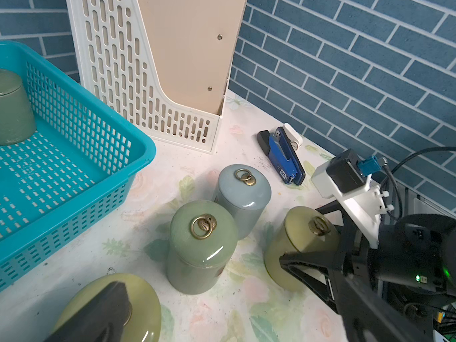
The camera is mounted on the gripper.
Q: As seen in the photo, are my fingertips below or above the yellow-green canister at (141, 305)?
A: above
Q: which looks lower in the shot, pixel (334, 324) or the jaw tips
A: pixel (334, 324)
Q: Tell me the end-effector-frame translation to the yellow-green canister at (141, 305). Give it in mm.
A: left 76 mm / down 101 mm / forward 51 mm
